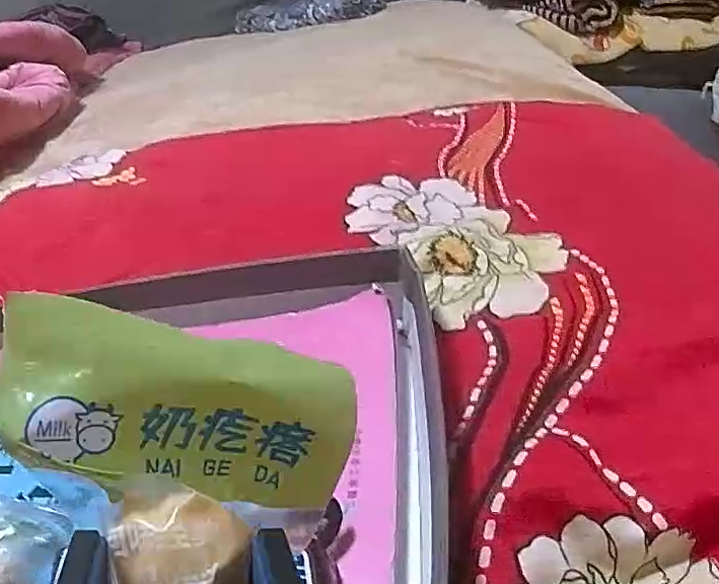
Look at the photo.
Seen from the camera, point <132, 81> lies at a depth of 1281 mm.
The distance between the lens and point <693, 577> is 171 mm.
The z-distance from the camera to point <220, 218> is 452 mm.
